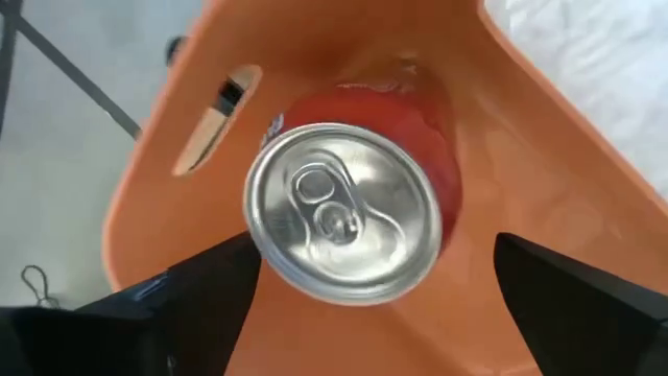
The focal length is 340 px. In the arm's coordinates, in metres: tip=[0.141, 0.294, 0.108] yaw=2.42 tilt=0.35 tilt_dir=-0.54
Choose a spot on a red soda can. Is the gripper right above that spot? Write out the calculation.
Red soda can: pixel (355, 204)
Spot straight below the gripper: (368, 250)
Error right in the picture ≈ -0.001 m
Error up in the picture ≈ 0.021 m
Picture right, in the arm's axes = (cos(yaw), sin(yaw)) = (cos(2.42), sin(2.42)) = (-0.751, 0.661)
Picture up, in the arm's axes = (-sin(yaw), cos(yaw)) = (-0.661, -0.751)
Move = error right × picture right + error up × picture up = -0.001 × (-0.751, 0.661) + 0.021 × (-0.661, -0.751) = (-0.013, -0.016) m
New position = tip + move = (0.141, 0.294) + (-0.013, -0.016) = (0.128, 0.278) m
Length of the move = √((-0.013)² + (-0.016)²) = 0.021 m
Lined up (within 0.02 m)? 0.021 ≥ 0.02, so no
